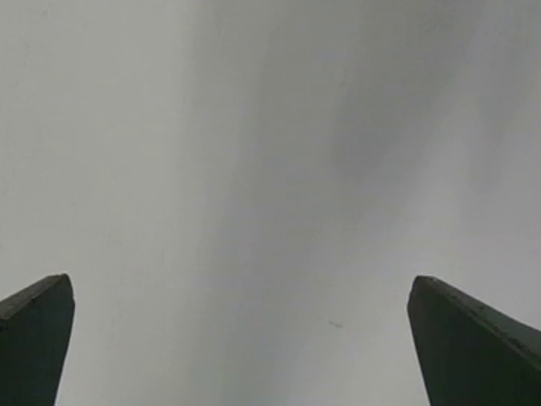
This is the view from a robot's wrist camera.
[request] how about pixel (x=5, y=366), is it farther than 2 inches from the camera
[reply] yes
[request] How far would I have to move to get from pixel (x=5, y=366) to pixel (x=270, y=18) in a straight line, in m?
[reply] about 0.231 metres
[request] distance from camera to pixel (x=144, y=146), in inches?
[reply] about 13.0 inches
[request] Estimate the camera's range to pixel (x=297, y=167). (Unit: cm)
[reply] about 30.6 centimetres
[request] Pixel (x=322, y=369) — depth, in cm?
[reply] about 32.3 centimetres
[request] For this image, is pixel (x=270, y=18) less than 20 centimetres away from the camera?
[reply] no
